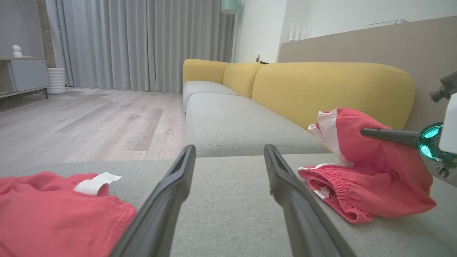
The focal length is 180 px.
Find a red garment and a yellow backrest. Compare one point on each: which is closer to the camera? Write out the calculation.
Red garment: at (61, 222), depth ≈ 15.2 cm
Yellow backrest: at (300, 88), depth ≈ 99.8 cm
Depths: 15.2 < 99.8
Answer: red garment
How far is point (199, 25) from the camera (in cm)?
314.8
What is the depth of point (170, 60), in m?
3.238
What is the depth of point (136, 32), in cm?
293.7
